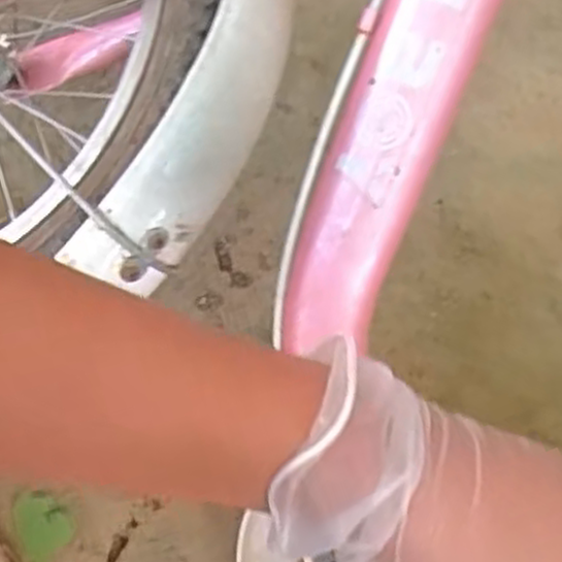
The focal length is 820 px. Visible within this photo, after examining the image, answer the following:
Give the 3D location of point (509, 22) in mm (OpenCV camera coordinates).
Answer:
(180, -205, 674)

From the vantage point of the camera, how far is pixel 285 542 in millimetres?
229

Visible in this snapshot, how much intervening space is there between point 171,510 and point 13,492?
0.106 m

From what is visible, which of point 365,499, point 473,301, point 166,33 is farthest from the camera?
point 473,301

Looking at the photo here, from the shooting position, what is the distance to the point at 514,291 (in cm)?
60.5

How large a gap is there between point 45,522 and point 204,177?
269mm

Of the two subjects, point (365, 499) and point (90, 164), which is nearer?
point (365, 499)

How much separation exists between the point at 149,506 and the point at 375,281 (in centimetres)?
22.8

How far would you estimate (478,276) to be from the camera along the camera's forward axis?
60.4cm

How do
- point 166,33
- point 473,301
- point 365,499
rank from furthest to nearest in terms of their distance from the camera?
point 473,301 → point 166,33 → point 365,499

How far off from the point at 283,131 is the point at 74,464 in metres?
0.433

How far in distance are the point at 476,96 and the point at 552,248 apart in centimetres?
12.8

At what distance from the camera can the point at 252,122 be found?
40.8 cm

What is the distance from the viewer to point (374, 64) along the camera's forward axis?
0.413m

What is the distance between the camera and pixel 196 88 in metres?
0.380

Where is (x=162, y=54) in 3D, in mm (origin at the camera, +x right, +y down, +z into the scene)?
(-62, -117, 420)

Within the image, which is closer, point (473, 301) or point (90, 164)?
point (90, 164)

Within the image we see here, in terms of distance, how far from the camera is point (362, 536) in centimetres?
21.4

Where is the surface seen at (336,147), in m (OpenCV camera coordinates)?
(0.027, -0.067, 0.420)

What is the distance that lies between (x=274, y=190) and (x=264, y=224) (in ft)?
0.110

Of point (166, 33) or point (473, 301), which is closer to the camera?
point (166, 33)

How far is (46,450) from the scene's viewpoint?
0.743ft

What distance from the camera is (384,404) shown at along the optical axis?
225 millimetres
